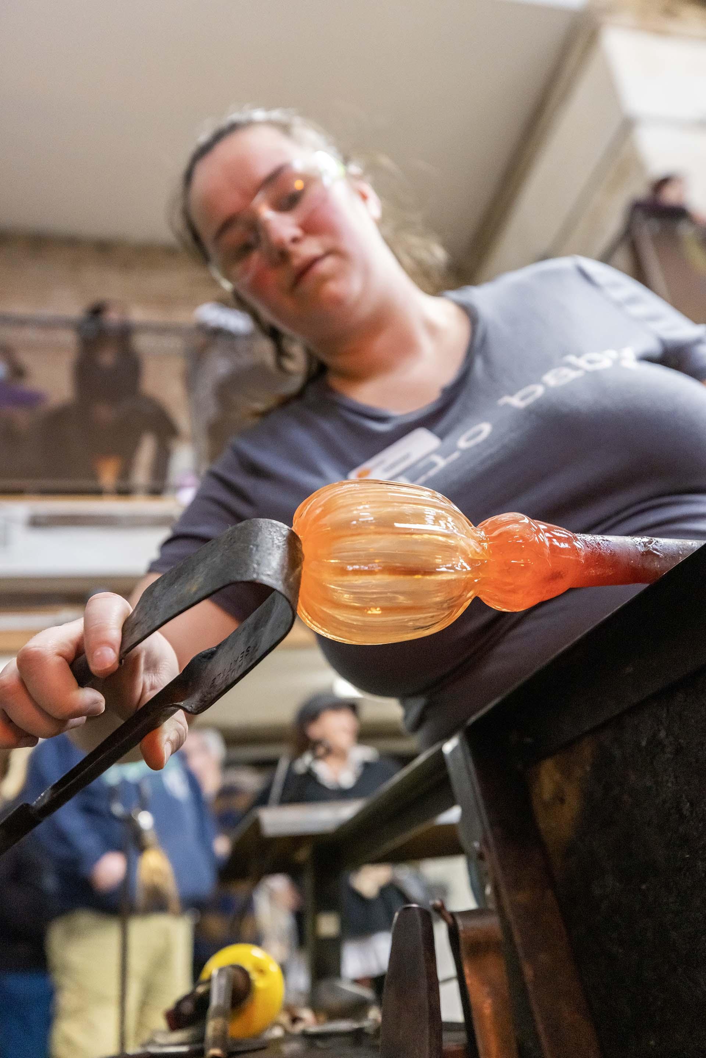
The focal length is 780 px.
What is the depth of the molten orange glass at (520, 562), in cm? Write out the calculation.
Opposite edges: (302, 547), (699, 547)
Real span ≈ 22.3 cm
Apparent span = 699 − 302 = 397 px
Depth = focal length × real span ÷ apparent span = 780 × 22.3 ÷ 397 = 43.8 cm
